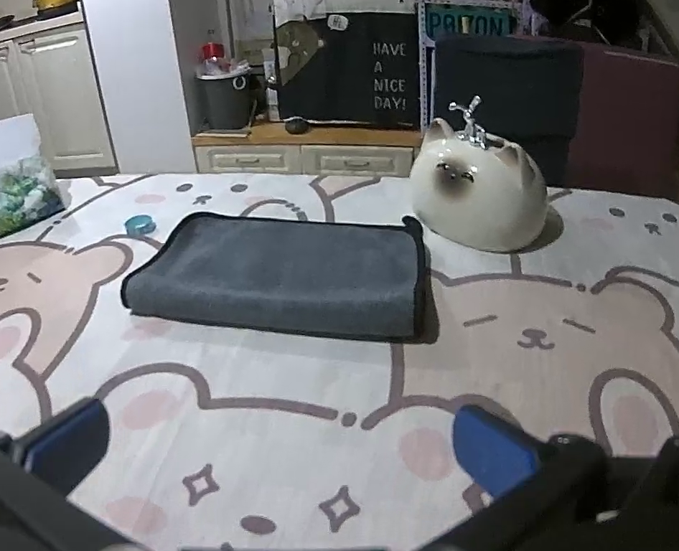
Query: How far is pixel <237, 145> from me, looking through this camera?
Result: Its depth is about 2.32 m.
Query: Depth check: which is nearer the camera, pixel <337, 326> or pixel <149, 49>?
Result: Pretty sure it's pixel <337, 326>.
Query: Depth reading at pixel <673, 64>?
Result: Somewhere near 1.60 m.
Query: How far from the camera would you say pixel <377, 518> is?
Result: About 0.34 m.
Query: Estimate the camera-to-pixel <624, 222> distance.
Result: 0.64 m from the camera.
